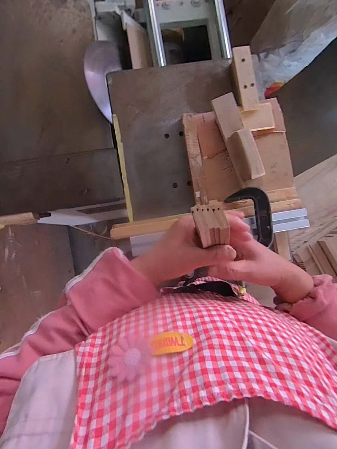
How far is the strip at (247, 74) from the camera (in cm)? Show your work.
Edges: (238, 46), (250, 110)
True size: about 14.3 cm
Size in pixels = sqrt((250 - 238)^2 + (110 - 46)^2) = 65 px
Focal length: about 220 px
Distance from the camera = focal length * true size / size in pixels = 220 * 14.3 / 65 = 48.4 cm
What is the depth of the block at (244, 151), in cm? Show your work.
Edges: (236, 131), (253, 179)
True size: about 10.6 cm
Size in pixels = sqrt((253 - 236)^2 + (179 - 131)^2) = 51 px
Distance from the camera = focal length * true size / size in pixels = 220 * 10.6 / 51 = 45.7 cm
